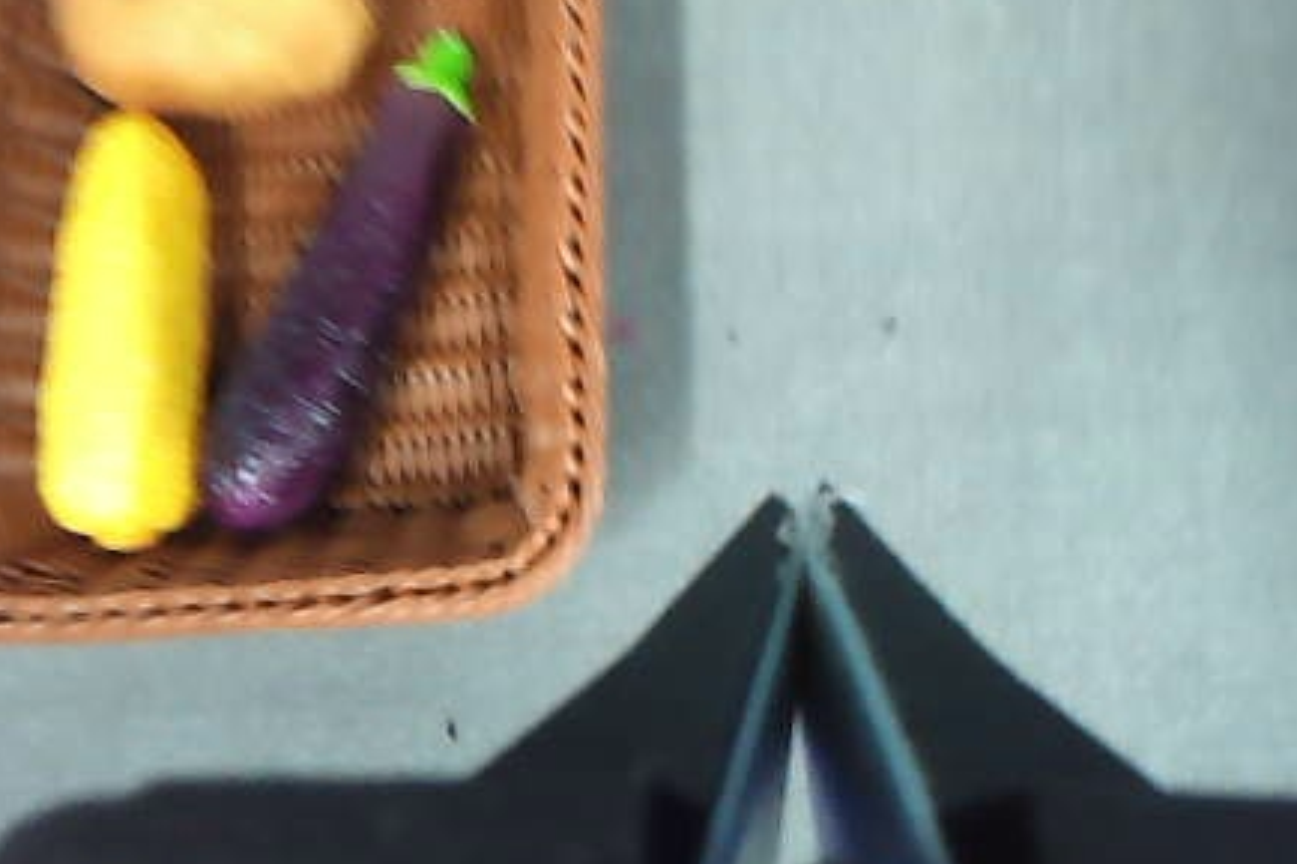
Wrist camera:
Question: Where in the image do you see the basket, and how far from the camera (in inches)?
Answer: (560, 147), 16.1 in

Question: how wide would u say the purple eggplant is
(Unit: inches) Digits only.
Answer: 1.4

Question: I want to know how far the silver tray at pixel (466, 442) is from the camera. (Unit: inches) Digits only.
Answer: Silver tray not found

